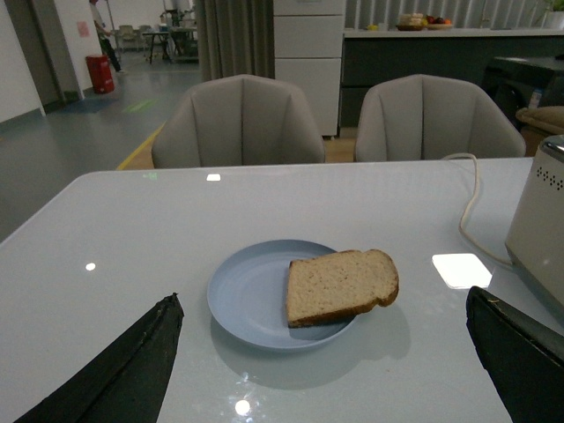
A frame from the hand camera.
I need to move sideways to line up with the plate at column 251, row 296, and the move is 4.8 cm left.
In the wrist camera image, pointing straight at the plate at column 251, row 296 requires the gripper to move down.
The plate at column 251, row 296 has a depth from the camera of 46.2 cm.
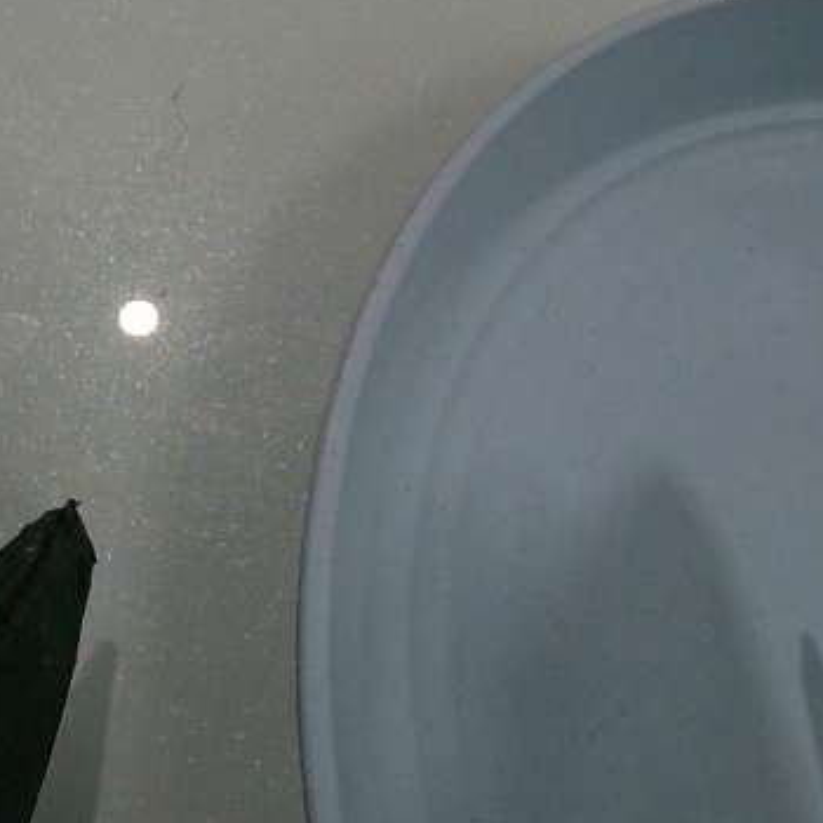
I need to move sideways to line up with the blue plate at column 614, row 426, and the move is 2.8 cm right.
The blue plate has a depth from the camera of 13.3 cm.
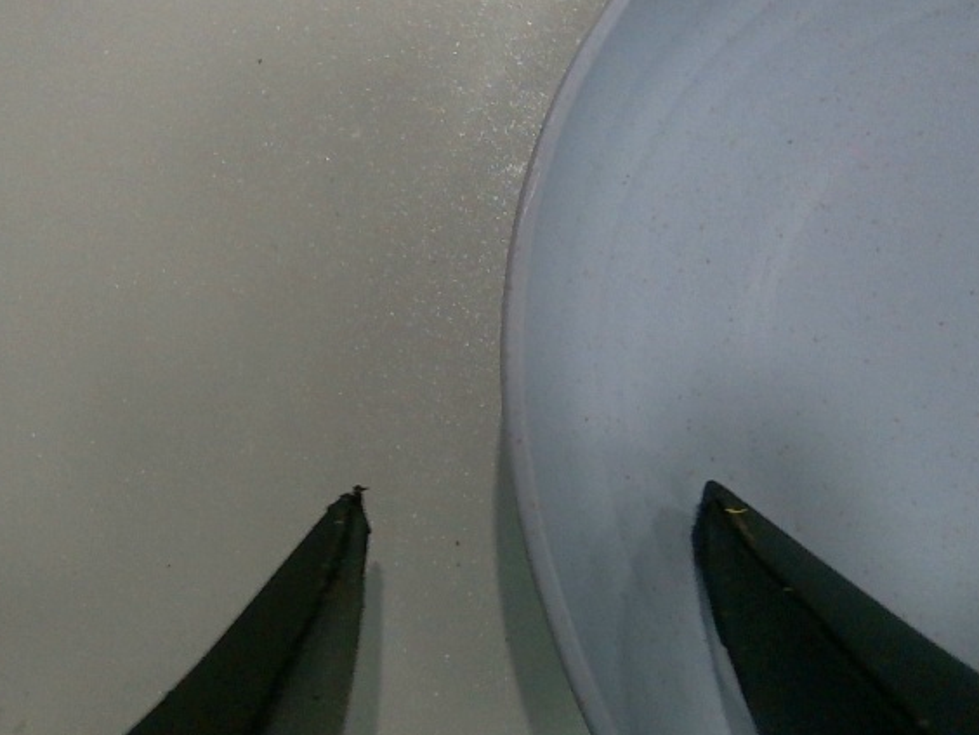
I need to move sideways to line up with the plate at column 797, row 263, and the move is 5.0 cm right.
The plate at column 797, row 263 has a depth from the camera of 11.7 cm.
